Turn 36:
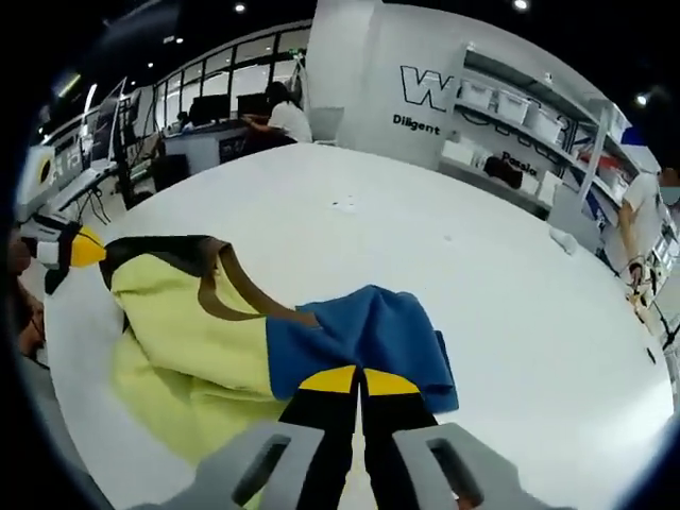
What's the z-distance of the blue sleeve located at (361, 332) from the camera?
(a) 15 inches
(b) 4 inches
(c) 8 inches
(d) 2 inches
c
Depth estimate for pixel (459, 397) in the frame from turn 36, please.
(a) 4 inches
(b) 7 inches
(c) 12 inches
b
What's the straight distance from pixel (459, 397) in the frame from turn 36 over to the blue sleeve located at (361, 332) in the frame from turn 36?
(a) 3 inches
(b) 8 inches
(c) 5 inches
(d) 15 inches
c
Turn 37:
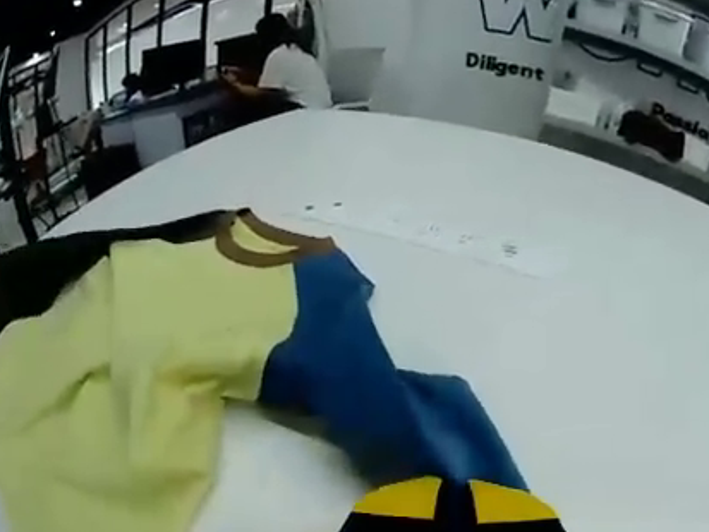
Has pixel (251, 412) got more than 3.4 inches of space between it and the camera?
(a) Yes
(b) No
a
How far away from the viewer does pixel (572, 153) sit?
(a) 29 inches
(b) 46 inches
a
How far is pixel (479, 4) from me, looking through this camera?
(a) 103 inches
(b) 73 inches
b
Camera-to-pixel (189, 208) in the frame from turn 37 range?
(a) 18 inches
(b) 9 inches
a
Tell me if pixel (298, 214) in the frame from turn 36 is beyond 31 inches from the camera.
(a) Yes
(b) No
b
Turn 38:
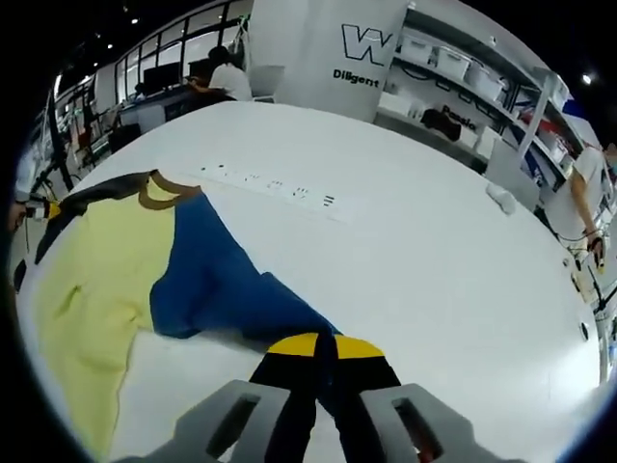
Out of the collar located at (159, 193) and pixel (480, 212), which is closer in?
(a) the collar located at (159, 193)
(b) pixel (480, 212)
a
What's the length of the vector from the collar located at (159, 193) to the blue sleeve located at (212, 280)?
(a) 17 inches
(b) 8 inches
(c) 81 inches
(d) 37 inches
b
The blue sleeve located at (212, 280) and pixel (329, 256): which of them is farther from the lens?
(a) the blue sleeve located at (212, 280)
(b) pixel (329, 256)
b
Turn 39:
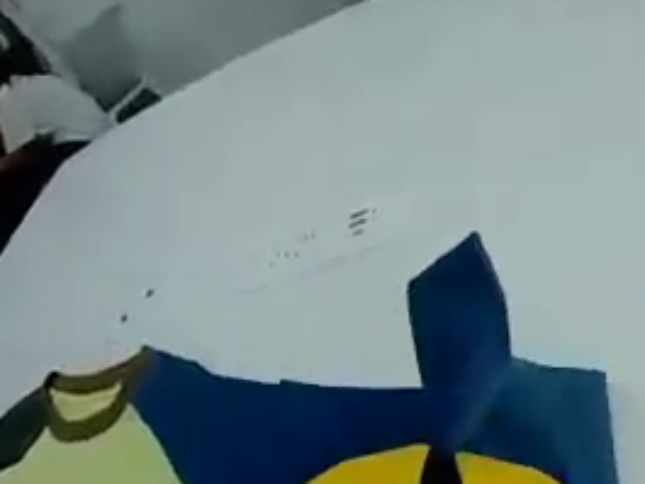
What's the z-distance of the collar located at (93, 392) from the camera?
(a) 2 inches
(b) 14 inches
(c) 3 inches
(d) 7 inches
b
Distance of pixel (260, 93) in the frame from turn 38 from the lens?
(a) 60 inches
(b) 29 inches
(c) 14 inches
a
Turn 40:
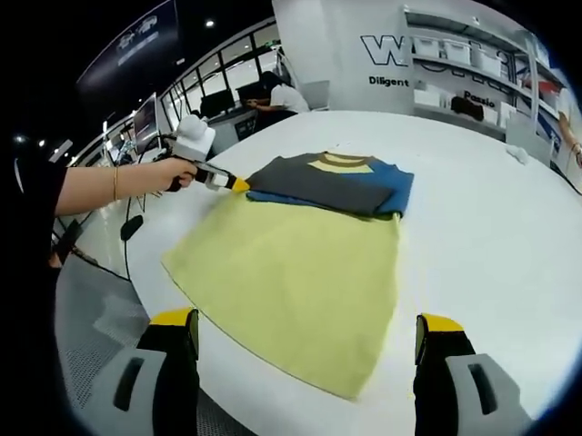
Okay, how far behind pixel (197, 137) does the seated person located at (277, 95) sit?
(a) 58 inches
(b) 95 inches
a
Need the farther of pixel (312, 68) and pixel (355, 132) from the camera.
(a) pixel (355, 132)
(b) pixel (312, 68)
b
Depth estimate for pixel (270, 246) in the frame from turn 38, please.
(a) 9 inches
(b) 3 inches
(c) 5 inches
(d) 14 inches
a
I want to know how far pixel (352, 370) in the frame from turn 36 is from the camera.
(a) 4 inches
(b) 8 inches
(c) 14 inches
a
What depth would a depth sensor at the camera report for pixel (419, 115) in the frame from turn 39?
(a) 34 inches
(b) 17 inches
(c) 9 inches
b
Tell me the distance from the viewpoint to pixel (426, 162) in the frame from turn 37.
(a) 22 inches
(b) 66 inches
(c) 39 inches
a
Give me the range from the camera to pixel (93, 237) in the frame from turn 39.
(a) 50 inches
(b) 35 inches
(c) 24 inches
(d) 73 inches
c
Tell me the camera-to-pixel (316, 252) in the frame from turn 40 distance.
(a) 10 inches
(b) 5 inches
a
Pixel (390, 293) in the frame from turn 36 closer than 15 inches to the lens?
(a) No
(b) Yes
b
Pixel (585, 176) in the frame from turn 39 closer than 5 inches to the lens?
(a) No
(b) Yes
a
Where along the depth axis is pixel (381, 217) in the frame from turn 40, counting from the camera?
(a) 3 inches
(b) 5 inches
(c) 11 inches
c
